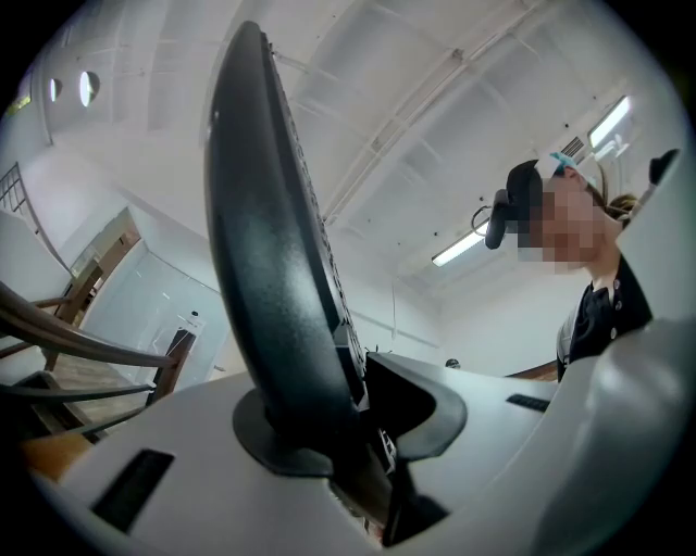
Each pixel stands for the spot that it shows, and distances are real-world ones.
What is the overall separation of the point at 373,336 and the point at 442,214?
2.194m

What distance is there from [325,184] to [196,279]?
3173 millimetres

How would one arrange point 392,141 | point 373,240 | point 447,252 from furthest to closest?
point 373,240 > point 447,252 > point 392,141

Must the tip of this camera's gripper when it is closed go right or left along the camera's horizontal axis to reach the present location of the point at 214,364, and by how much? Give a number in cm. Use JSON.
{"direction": "left", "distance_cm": 234.7}

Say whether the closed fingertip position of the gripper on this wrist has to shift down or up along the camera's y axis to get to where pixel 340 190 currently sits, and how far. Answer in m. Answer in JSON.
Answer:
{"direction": "up", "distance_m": 1.341}

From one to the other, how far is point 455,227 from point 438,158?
48.02 inches

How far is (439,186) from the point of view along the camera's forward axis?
2102mm

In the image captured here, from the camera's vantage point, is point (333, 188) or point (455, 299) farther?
point (455, 299)

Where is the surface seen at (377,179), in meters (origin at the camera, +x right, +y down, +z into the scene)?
(0.410, -1.365, 2.217)

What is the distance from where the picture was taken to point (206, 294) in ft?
8.709

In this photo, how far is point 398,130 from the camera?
5.451 ft

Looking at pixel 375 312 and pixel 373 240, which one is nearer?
pixel 375 312

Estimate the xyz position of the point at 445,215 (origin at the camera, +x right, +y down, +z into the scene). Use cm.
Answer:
(157.2, -93.6, 241.4)

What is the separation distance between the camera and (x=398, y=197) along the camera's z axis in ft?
7.778

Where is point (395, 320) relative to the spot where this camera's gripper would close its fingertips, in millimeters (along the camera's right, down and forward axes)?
(706, 718, 2371)

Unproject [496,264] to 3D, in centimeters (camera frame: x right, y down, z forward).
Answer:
(285.0, -14.9, 257.7)

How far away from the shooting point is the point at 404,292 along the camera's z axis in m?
3.055

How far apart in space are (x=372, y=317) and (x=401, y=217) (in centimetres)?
168.9

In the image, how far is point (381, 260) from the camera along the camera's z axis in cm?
322.7

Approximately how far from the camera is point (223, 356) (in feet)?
7.535

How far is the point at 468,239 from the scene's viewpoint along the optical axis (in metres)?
2.049

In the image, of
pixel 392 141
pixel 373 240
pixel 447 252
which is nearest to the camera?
pixel 392 141

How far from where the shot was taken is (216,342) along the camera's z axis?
2.366m

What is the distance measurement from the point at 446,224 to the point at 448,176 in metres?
0.821

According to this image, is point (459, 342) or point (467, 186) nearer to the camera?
point (467, 186)

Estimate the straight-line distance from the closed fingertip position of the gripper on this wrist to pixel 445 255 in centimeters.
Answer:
265.7

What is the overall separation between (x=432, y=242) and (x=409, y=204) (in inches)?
35.14
